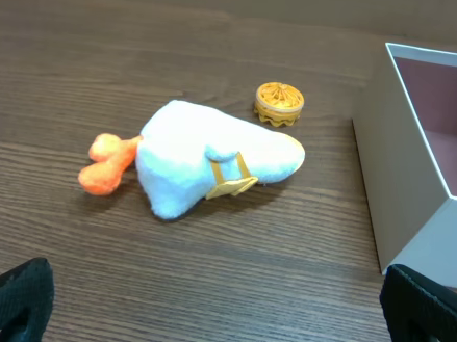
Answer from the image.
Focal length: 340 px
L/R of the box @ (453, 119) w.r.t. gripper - right
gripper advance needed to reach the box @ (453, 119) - 271mm
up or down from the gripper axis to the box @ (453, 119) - down
